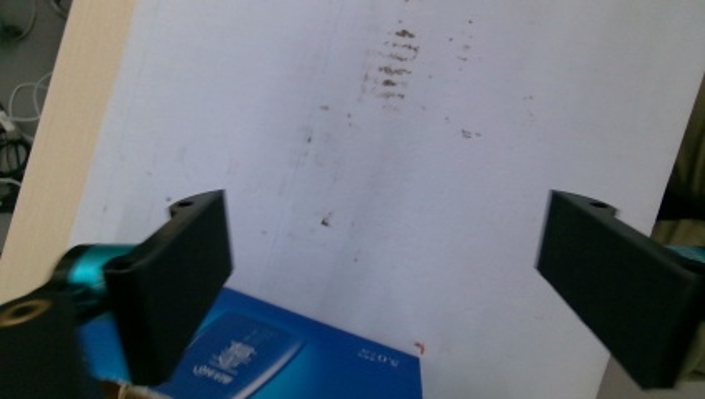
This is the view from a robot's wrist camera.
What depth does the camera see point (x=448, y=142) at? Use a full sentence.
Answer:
Along the camera's viewing axis, point (x=448, y=142) is 0.31 metres out.
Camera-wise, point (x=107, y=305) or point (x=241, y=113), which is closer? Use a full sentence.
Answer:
When point (x=107, y=305) and point (x=241, y=113) are compared by distance to the camera, the closer is point (x=107, y=305).
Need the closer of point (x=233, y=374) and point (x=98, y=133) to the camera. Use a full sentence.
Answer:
In this photo, of point (x=233, y=374) and point (x=98, y=133), the one closer to the camera is point (x=233, y=374).
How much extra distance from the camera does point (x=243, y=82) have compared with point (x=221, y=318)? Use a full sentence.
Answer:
Along the optical axis, point (x=243, y=82) is offset behind point (x=221, y=318) by 0.07 metres.
